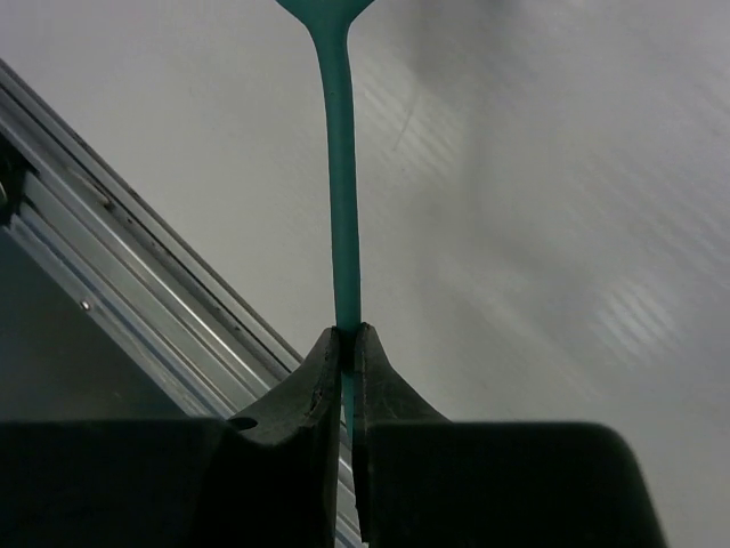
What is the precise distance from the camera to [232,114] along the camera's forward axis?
0.734 ft

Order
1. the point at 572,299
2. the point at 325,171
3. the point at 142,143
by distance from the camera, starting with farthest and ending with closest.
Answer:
the point at 142,143 > the point at 325,171 > the point at 572,299

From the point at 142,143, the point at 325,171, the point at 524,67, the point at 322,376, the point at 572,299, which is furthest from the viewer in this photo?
the point at 142,143

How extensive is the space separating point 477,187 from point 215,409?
252 mm

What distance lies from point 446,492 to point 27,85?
364 millimetres

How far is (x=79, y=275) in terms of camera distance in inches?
13.44

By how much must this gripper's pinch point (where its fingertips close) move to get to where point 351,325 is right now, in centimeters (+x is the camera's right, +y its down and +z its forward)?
(0.1, -0.4, -1.2)

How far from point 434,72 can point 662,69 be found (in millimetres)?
76

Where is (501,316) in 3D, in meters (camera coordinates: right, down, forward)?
(0.060, 0.018, 0.202)

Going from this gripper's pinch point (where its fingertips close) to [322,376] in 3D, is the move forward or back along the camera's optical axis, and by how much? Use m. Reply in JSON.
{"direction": "back", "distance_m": 0.051}

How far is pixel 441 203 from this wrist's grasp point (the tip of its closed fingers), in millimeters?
77

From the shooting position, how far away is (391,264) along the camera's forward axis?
217 millimetres

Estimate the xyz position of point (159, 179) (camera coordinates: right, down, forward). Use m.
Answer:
(-0.123, -0.058, 0.265)

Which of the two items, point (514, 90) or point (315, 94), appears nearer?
point (514, 90)

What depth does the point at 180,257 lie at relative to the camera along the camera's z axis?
283mm

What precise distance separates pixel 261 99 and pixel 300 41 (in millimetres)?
34

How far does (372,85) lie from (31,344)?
16.53 inches

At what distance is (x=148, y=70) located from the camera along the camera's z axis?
237 millimetres

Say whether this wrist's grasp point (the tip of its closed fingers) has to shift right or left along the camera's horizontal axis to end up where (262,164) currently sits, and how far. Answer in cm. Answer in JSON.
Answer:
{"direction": "left", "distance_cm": 4.7}

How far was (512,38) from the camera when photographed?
6.22 inches

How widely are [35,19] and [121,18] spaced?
0.238 ft

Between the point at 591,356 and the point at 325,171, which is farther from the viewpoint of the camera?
the point at 325,171

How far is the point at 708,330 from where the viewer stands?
16.6 centimetres

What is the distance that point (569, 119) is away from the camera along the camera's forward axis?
16.0 cm

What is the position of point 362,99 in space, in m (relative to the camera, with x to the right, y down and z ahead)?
(-0.002, -0.075, 0.191)

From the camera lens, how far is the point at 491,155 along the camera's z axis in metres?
0.177

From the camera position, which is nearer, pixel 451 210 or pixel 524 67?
pixel 524 67
